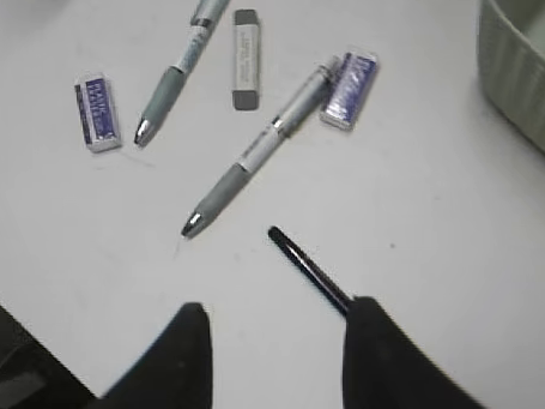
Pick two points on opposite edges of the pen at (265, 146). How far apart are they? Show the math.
Real span ≈ 14.0 cm
Opposite edges: (186, 236), (338, 63)
Apparent span = √((338 - 186)² + (236 - 63)²) = 230 px
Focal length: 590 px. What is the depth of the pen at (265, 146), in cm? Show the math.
Depth = focal length × real span / apparent span = 590 × 14.0 / 230 = 35.9 cm
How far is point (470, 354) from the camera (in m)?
0.316
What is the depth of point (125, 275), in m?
0.350
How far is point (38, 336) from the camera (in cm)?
34.9
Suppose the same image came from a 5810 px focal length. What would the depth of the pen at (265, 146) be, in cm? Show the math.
Depth = focal length × real span / apparent span = 5810 × 14.0 / 230 = 353.7 cm
